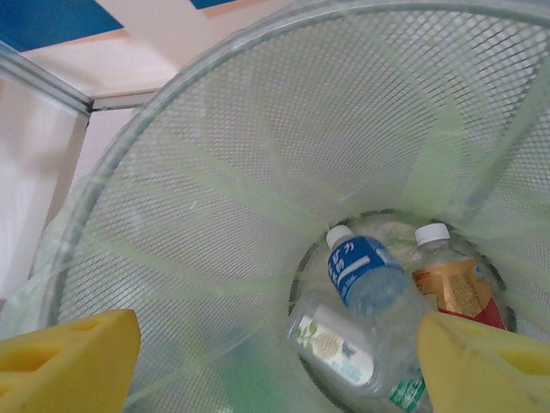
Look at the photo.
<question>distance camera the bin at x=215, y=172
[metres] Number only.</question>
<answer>0.206</answer>
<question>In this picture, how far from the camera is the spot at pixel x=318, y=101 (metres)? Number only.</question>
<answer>0.185</answer>
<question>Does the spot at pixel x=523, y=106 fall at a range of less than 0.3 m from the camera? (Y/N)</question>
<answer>Y</answer>
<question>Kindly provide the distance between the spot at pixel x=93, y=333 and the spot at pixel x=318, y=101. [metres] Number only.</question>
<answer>0.154</answer>
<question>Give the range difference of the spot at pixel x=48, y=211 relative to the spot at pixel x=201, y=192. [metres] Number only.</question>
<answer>0.445</answer>
